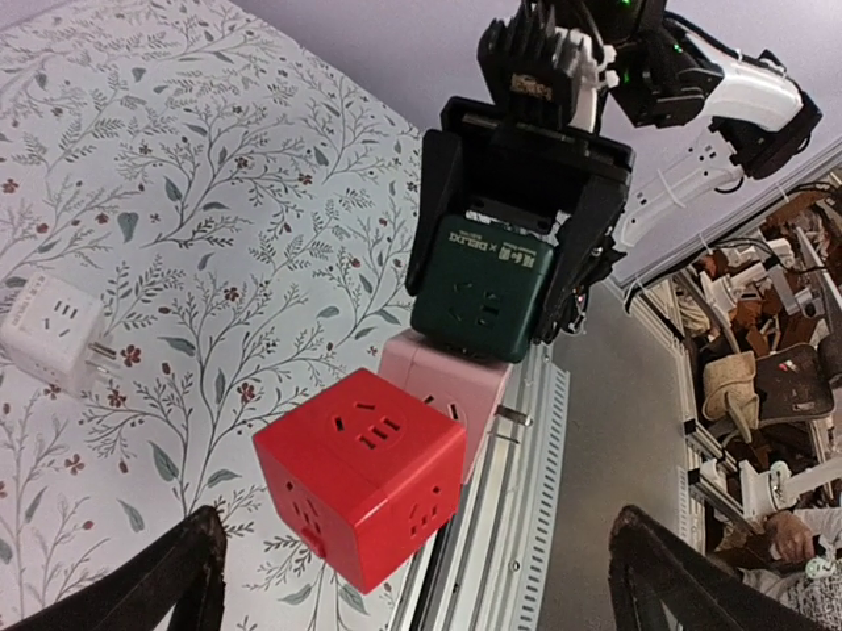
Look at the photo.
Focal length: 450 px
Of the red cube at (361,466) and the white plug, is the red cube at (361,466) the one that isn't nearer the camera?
no
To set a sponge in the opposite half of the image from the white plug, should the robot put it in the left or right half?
right
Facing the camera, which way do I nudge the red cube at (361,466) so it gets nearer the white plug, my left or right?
right
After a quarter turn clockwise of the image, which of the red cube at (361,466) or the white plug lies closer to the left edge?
the red cube
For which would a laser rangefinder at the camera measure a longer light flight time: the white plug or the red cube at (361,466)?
the white plug
